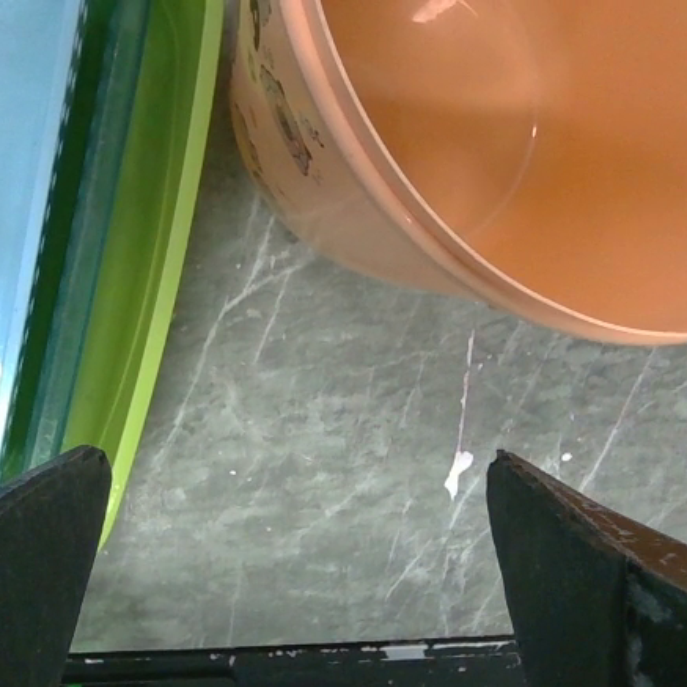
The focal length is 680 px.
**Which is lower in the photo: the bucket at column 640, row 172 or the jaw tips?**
the jaw tips

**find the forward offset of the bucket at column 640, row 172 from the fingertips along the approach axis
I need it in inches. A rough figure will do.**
8in

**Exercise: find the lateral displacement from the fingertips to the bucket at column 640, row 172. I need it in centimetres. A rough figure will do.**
right: 16cm

